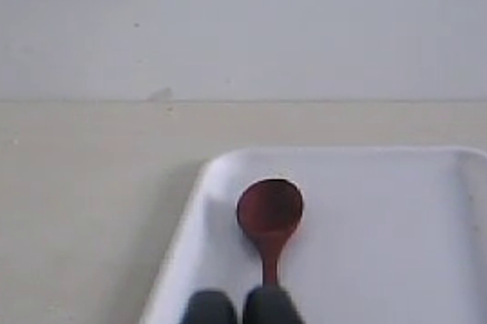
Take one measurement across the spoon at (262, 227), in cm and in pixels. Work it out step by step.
True size ≈ 3.3 cm
Edges: (237, 219), (288, 237)
Size in pixels = sqrt((288 - 237)^2 + (237 - 219)^2) = 54 px
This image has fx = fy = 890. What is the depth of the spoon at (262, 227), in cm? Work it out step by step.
Distance = focal length * true size / size in pixels = 890 * 3.3 / 54 = 54.4 cm
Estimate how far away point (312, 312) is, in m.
0.467
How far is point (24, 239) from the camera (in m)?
0.556
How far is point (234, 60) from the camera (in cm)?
69.8
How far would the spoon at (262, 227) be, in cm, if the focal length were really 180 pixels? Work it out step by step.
Distance = focal length * true size / size in pixels = 180 * 3.3 / 54 = 11.0 cm
